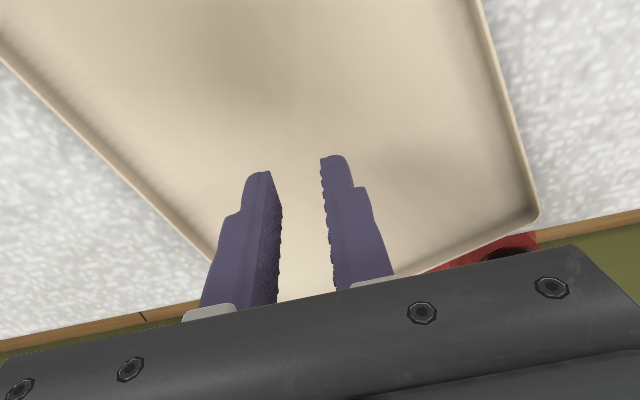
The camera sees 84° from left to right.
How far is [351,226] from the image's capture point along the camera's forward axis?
0.335ft

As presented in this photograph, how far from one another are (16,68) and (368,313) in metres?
0.220

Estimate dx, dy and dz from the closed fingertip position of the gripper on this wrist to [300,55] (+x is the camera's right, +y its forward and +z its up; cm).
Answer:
(-0.2, 4.7, 7.4)

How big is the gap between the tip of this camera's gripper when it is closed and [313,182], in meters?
0.090

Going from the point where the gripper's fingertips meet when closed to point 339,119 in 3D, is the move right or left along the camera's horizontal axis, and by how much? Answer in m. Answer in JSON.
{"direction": "right", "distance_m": 0.020}

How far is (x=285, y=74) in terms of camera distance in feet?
0.669

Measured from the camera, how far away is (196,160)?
229 mm

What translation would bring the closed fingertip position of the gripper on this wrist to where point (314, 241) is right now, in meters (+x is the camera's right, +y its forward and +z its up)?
(0.004, 0.117, -0.038)

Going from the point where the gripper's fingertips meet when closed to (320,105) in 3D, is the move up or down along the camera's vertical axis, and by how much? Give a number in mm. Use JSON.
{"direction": "up", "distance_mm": 50}

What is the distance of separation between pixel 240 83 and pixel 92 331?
1.629 m

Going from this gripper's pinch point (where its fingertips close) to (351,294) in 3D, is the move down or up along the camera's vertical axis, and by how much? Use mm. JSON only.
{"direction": "down", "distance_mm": 24}

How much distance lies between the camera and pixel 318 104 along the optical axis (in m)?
0.214

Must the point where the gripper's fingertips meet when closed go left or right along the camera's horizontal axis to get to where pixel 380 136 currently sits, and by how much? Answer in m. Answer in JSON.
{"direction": "right", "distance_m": 0.047}

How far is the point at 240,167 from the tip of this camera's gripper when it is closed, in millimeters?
93

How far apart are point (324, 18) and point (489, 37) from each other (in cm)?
8.6

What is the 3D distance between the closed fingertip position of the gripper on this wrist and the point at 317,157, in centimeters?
8.3

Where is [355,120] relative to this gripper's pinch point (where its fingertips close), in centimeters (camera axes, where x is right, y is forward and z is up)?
(3.0, 6.9, 4.2)

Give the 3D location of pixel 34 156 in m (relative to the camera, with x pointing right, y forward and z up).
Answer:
(-0.180, 0.226, 0.027)

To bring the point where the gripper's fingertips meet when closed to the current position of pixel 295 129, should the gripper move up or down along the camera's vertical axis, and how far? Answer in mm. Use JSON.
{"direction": "up", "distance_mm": 37}

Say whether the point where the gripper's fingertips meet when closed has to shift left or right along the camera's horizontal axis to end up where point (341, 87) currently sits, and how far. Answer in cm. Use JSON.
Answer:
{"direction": "right", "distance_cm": 2.1}
